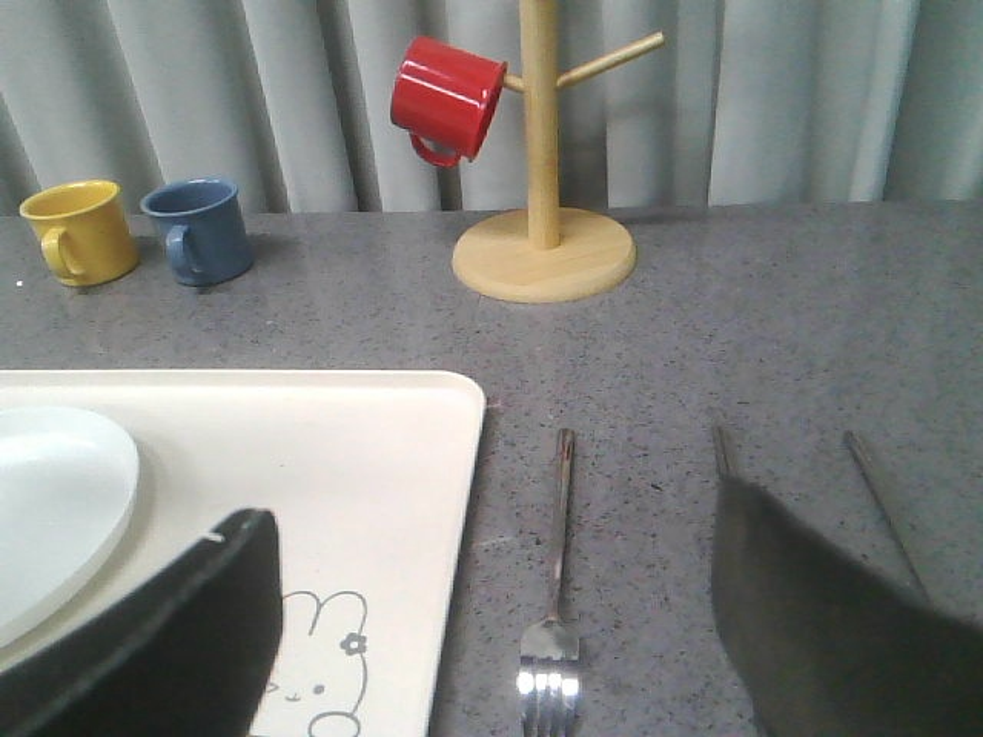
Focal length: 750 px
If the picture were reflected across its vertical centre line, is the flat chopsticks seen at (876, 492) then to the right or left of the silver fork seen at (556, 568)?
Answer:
left
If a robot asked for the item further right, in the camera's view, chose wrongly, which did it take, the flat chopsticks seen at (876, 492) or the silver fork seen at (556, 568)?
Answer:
the silver fork
